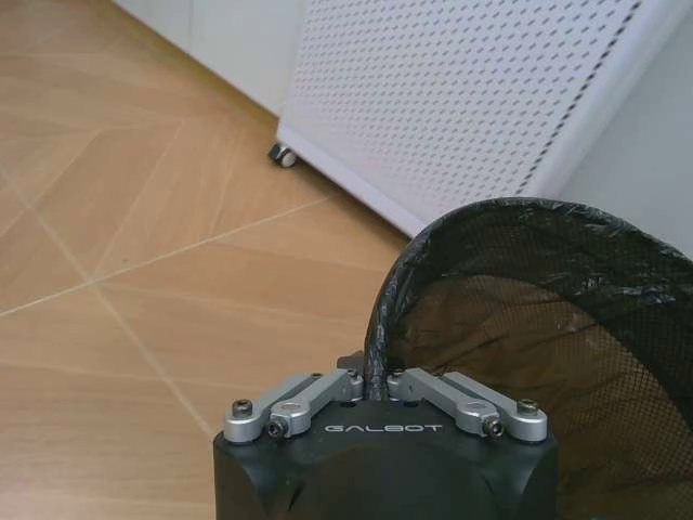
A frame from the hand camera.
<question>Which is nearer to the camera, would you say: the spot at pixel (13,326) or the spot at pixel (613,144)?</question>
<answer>The spot at pixel (13,326).</answer>
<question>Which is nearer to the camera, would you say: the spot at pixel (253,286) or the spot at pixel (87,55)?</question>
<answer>The spot at pixel (253,286).</answer>
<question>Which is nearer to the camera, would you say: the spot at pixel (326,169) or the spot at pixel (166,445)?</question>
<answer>The spot at pixel (166,445).</answer>
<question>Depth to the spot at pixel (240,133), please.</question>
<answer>106.0 cm.</answer>
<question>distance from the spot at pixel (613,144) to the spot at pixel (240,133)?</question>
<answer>90.5 cm.</answer>
